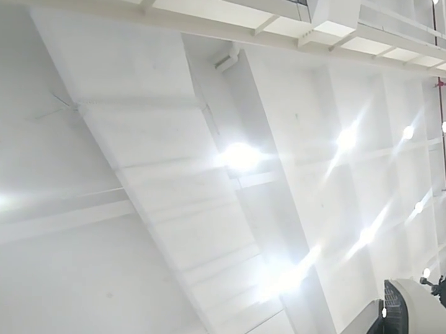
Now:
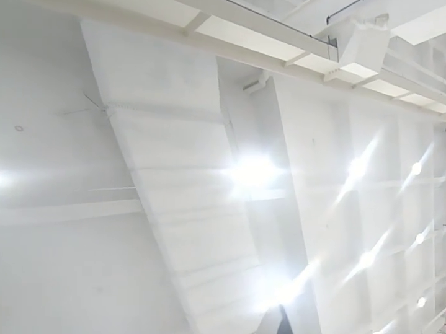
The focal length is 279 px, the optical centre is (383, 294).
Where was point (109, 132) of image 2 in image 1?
[86, 132]
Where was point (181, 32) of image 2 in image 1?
[138, 10]
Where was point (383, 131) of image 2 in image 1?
[368, 95]
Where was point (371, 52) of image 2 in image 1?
[345, 7]
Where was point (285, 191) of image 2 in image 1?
[275, 174]
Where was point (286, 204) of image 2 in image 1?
[278, 188]
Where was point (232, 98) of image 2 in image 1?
[205, 78]
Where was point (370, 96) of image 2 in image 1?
[350, 57]
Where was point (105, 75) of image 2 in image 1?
[69, 71]
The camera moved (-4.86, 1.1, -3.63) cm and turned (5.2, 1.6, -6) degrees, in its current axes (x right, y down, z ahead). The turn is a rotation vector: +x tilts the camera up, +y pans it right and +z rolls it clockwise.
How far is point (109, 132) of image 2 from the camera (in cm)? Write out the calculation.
Same point in image 1: (86, 132)
Lens distortion: small
With the camera's turn undone = (86, 132) rotated by (-5.2, -1.6, 6) degrees = (102, 131)
Shift in x = 102 - 109 = -7 px, too small to triangulate
Depth ≈ 334.4 cm
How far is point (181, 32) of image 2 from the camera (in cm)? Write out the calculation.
Same point in image 1: (138, 10)
Lens distortion: too large to triangulate
Depth ≈ 321.6 cm
